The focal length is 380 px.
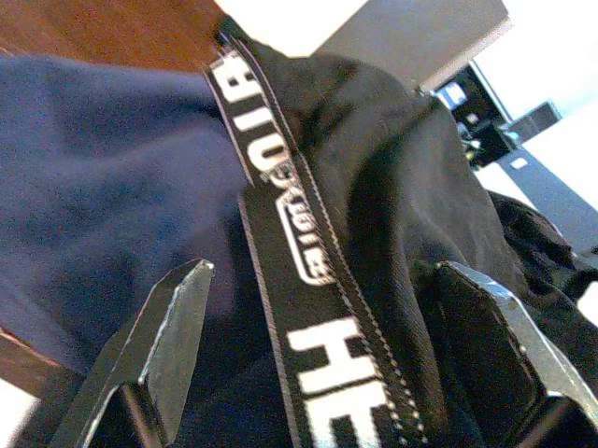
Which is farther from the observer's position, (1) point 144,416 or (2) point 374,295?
(2) point 374,295

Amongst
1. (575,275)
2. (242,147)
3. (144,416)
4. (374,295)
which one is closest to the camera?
(144,416)

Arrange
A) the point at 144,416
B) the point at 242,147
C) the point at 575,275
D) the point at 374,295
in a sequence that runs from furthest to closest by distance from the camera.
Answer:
the point at 575,275, the point at 242,147, the point at 374,295, the point at 144,416

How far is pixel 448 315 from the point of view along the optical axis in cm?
9.7

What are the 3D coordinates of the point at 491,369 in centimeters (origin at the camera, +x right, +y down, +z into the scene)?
(3.9, 3.0, 7.8)

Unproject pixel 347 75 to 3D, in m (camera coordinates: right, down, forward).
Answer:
(0.021, -0.070, 0.179)

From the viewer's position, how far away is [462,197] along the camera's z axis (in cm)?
16.7

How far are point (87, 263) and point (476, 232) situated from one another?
0.482 ft

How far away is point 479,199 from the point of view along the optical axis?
17.9 cm

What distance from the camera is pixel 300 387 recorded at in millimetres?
90

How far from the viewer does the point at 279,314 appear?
0.340ft

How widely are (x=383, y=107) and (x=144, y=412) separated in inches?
5.71

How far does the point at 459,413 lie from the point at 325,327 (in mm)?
37

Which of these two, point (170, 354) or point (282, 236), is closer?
point (170, 354)

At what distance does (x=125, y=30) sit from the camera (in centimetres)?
37.5

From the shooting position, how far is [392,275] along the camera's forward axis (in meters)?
0.106

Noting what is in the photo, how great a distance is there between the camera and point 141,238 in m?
0.125

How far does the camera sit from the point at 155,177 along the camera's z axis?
0.146 meters

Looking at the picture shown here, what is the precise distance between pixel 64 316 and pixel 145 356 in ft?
0.189

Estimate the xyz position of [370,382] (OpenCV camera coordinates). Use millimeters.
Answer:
(16, 38, 90)

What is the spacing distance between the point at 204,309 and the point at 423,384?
0.056m

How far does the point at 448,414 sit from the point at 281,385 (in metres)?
0.039
